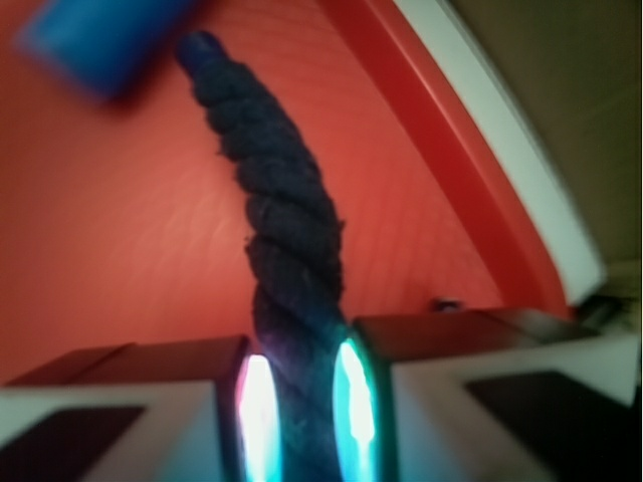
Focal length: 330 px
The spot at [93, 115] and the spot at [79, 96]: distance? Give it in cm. ~1.0 centimetres
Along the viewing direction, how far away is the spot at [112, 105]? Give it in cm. ~12.4 centimetres
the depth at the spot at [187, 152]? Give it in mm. ~128 millimetres
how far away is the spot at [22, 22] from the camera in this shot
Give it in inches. ~4.7 inches
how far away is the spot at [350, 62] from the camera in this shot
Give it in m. ~0.140 metres
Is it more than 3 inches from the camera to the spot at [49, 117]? yes
